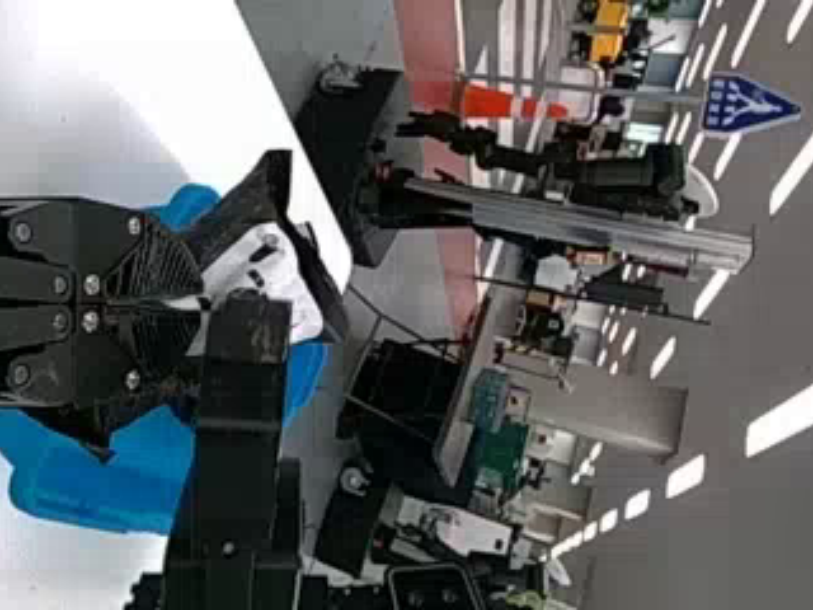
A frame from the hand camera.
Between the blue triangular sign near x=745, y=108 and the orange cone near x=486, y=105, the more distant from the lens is the orange cone.
